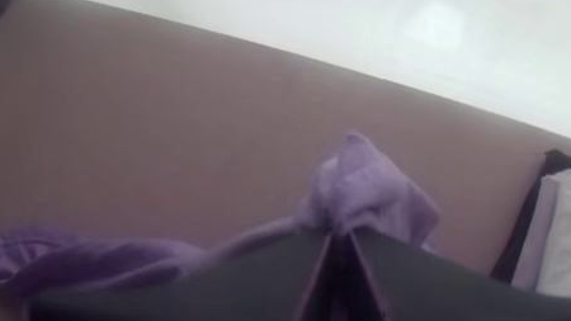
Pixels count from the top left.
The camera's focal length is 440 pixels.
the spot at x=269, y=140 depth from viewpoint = 44.7 cm
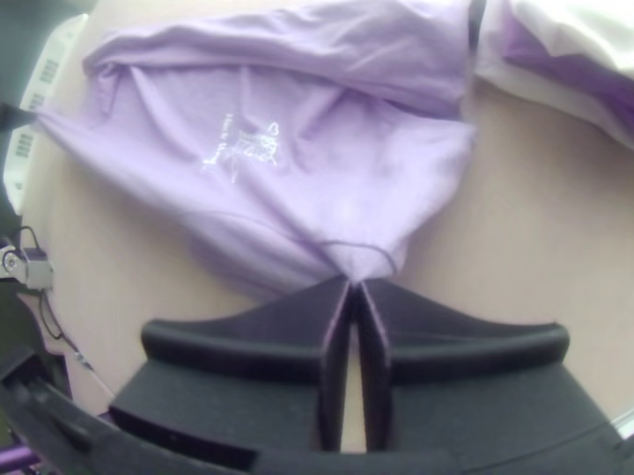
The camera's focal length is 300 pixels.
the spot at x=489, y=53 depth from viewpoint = 17.2 cm
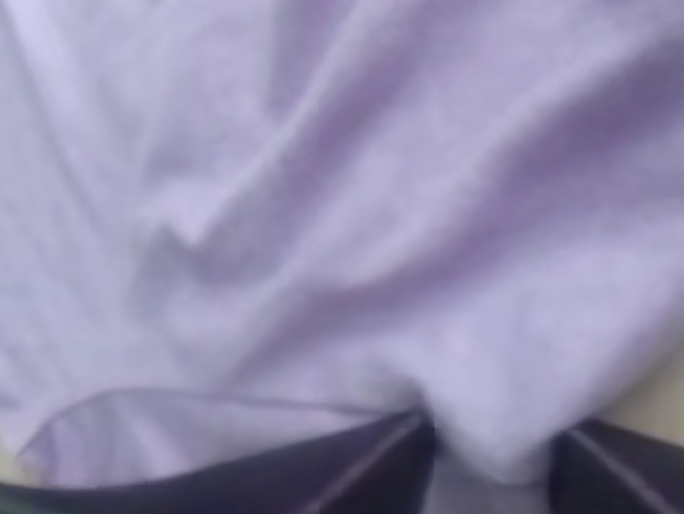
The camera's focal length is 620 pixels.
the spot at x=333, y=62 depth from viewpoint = 12.5 cm
